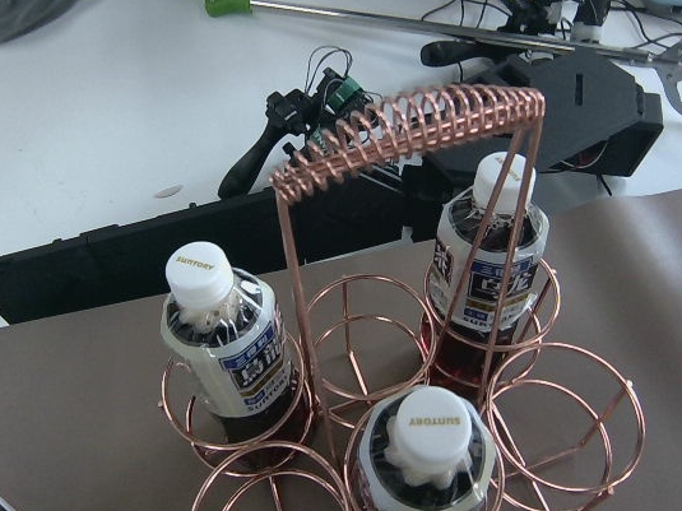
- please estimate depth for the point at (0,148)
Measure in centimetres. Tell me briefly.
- The distance from the camera to the point at (0,148) is 78.4 centimetres.
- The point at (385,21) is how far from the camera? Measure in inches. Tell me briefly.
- Along the camera's viewing axis, the point at (385,21) is 33.5 inches out.
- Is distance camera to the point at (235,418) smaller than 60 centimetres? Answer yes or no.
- Yes
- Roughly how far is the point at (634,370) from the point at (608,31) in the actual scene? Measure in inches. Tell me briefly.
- Going straight from the point at (634,370) to the point at (608,31) covers 24.0 inches.
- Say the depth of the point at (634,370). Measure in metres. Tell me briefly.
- The point at (634,370) lies at roughly 0.473 metres from the camera.
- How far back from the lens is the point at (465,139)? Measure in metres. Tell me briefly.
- In camera coordinates, the point at (465,139) has a depth of 0.186 metres.
